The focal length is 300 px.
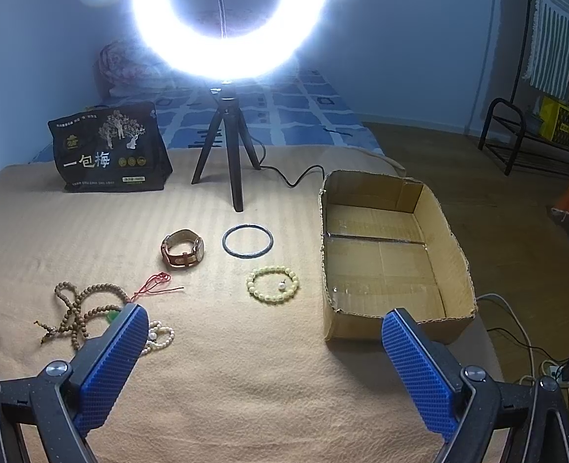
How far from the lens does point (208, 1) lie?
33.1 centimetres

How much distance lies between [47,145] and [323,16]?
4.834 feet

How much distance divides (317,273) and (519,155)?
2.06 metres

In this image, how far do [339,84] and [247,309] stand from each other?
1627mm

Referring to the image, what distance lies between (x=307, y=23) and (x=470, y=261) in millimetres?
903

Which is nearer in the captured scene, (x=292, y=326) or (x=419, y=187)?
(x=292, y=326)

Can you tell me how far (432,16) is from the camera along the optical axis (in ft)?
4.30

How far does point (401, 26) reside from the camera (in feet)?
4.49

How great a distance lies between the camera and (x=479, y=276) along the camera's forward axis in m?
0.84

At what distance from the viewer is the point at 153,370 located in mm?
272

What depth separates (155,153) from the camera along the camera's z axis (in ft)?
1.60

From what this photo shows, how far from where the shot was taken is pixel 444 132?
1.78 metres

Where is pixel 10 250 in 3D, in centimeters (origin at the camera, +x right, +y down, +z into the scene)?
(-47.6, 3.9, 36.7)

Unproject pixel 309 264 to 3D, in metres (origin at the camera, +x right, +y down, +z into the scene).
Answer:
(0.034, 0.044, 0.402)

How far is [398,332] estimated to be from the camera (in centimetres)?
10.0

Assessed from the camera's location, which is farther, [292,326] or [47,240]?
[47,240]

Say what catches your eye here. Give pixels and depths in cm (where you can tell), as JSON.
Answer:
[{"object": "yellow bead bracelet", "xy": [273, 283]}, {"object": "loose red cord", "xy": [157, 283]}, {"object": "open cardboard box", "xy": [388, 253], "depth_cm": 41.6}, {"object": "tan blanket", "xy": [211, 396], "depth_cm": 26.0}, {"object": "thin black bangle", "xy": [248, 242]}, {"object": "brown leather watch", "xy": [184, 250], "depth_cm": 40.9}]
